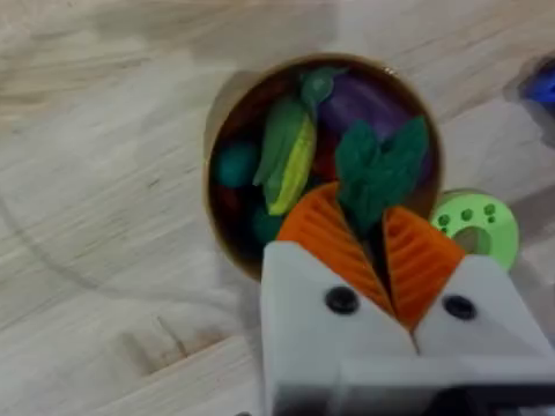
From the viewpoint of this photo, the spot at pixel <530, 130> is 36.6 cm away.
Going straight from the spot at pixel <508, 177> to the spot at pixel <530, 130> covers 4.3 cm.
The camera's distance to the spot at pixel <508, 177> is greater than its distance to the spot at pixel <42, 81> by 7.1 cm.
Looking through the camera, the spot at pixel <24, 328> is about 31.2 cm away.
From where the picture was taken, the spot at pixel <179, 301> is about 33.1 cm away.
The camera sees the spot at pixel <368, 19> at a depth of 33.4 cm.
